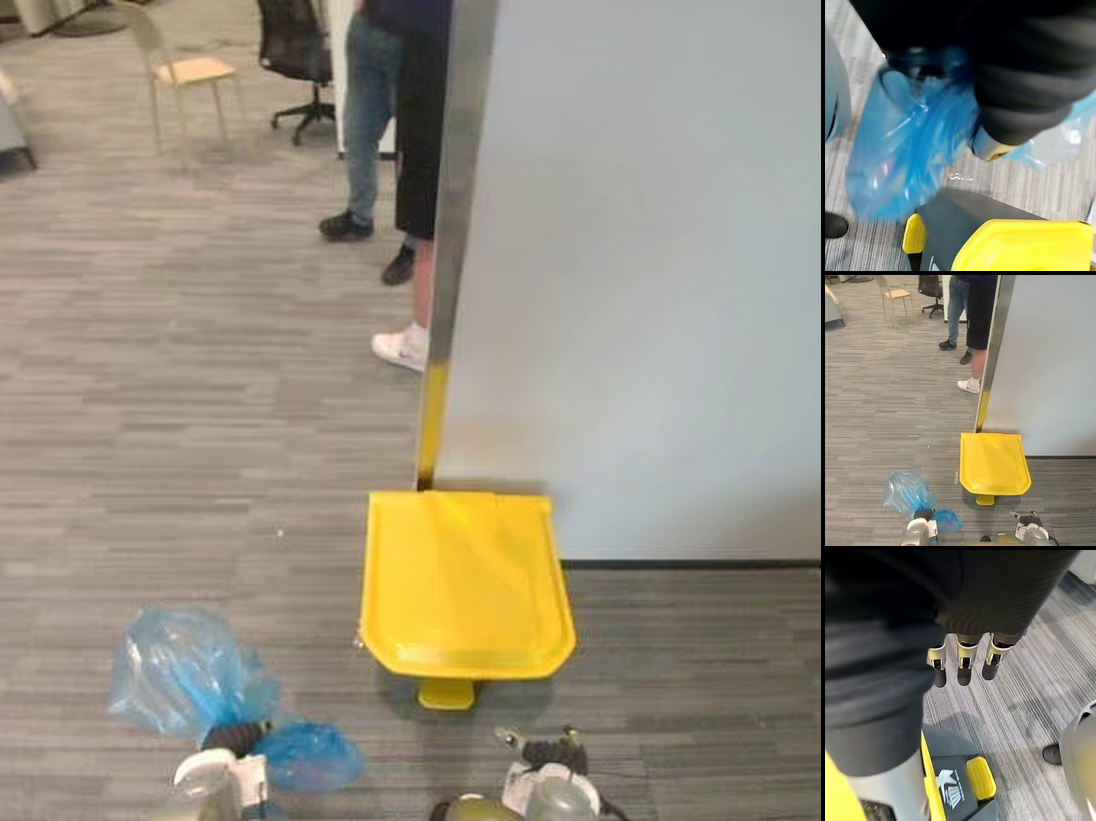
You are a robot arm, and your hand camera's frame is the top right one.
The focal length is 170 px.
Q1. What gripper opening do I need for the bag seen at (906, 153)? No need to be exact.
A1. 57 mm.

